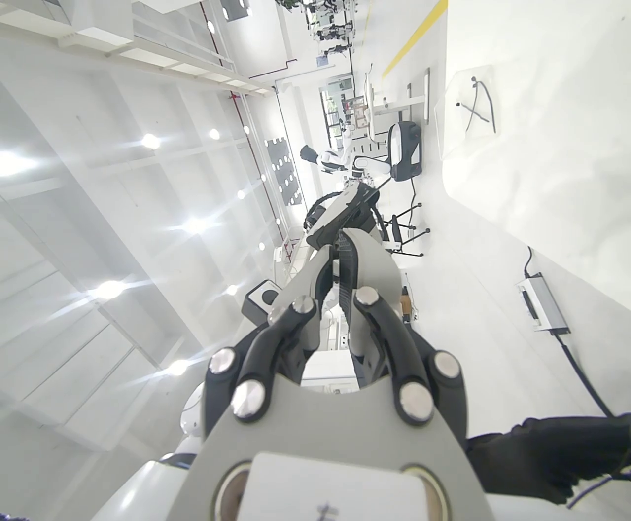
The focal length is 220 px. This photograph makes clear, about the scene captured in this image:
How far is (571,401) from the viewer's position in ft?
3.37

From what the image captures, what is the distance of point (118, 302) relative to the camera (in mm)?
4248

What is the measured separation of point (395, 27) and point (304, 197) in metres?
5.17

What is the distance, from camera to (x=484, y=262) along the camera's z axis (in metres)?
1.63

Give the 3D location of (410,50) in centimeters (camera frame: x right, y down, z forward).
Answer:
(87.5, -222.6, 252.9)

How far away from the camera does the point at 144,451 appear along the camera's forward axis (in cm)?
422.7

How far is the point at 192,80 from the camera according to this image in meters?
5.61

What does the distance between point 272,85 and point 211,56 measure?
1.66m

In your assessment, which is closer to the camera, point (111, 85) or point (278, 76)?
point (111, 85)

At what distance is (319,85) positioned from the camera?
254.46 inches

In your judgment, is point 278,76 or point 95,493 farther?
point 278,76

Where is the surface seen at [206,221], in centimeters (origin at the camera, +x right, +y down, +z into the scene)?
(-328.2, -56.2, 561.0)

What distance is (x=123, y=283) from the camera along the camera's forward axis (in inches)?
168.50

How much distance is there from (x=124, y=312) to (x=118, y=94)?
4.26 metres

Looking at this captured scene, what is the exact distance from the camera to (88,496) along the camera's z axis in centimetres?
341.0

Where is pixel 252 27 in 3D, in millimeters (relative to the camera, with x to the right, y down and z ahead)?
(-2268, -6003, 6106)

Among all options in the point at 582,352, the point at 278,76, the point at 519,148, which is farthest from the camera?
the point at 278,76

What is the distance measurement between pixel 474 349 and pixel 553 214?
231.4 cm

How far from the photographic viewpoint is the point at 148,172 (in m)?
4.68

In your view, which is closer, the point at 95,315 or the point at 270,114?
the point at 95,315

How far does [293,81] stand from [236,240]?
5052 millimetres

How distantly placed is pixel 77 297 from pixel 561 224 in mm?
5811

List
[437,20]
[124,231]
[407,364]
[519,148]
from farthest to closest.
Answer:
[124,231] > [437,20] > [519,148] > [407,364]
